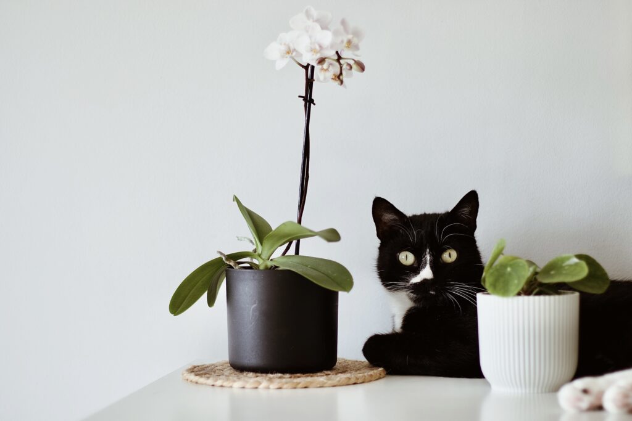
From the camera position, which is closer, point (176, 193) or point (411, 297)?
point (411, 297)

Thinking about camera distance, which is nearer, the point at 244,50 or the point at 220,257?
the point at 220,257

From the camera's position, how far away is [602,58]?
1.24m

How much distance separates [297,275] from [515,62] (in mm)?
683

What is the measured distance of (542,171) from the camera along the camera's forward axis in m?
1.25

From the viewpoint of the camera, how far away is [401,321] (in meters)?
1.10

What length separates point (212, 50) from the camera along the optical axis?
133cm

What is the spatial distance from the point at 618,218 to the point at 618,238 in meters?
0.04

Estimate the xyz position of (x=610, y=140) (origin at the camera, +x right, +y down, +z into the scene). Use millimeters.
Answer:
(610, -145, 1237)

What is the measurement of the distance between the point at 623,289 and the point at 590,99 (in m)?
0.44

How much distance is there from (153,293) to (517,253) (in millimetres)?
788

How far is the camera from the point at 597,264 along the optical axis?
863 millimetres

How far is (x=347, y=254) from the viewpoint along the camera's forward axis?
129cm

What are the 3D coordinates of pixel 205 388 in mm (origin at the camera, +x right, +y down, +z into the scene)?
(-173, 281, 939)

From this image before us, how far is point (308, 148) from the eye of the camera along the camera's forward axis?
1.10 metres

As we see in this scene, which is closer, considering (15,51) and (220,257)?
(220,257)

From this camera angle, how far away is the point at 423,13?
1.29m

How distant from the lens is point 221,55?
1331 millimetres

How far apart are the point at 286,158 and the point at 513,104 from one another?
50cm

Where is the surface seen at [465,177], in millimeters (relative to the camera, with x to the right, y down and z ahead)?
(317, -70, 1270)

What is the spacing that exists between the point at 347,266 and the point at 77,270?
23.5 inches
